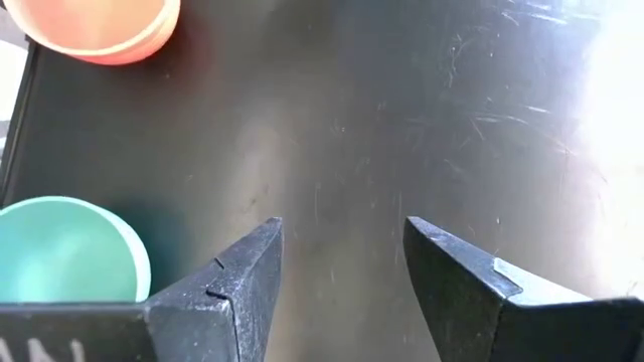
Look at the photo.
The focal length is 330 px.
Query: How far is the spot at pixel (267, 155) from me, looking through this camera (millimeters)? A rough figure will do. Return JSON.
Result: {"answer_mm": 356}
Query: how far between the spot at pixel (267, 155) and the spot at pixel (324, 331)
Answer in millimeters. A rough figure will do. Return JSON.
Result: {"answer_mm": 195}
Query: Let me know the depth of the spot at pixel (543, 108). Answer in millimeters. A rough figure will do. Return JSON.
Result: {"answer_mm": 386}
